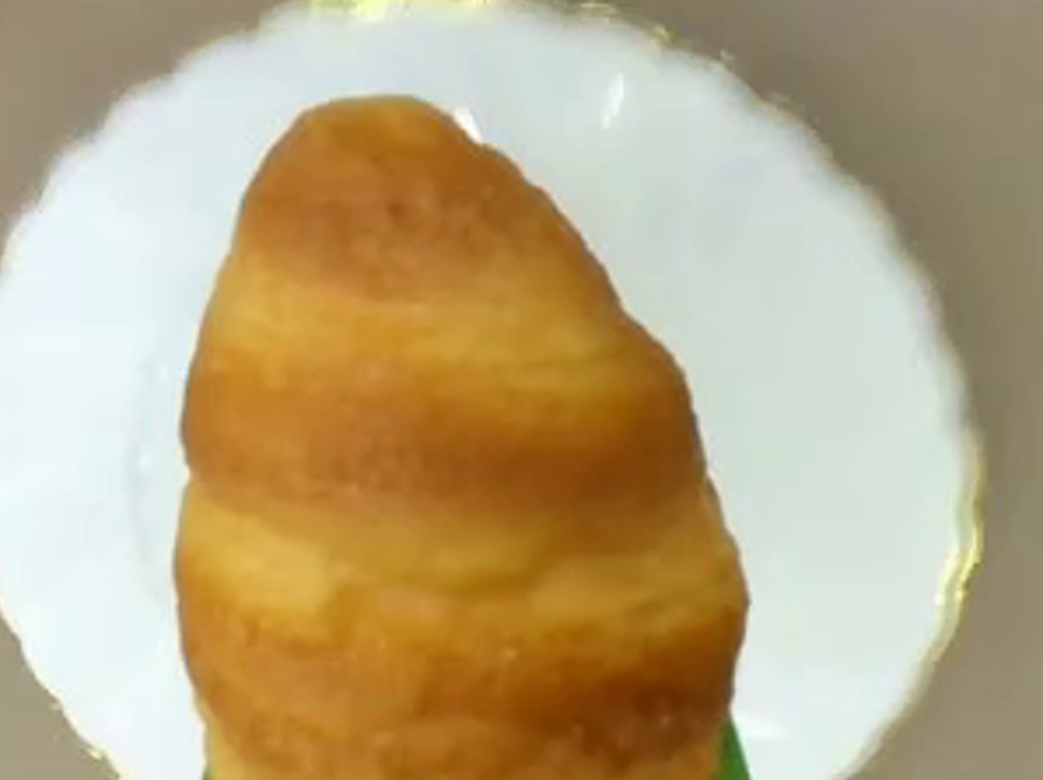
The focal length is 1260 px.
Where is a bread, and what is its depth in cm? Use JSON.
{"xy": [456, 564], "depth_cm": 10.1}
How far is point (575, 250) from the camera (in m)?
0.110
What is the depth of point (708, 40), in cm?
22.9
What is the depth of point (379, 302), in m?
0.103
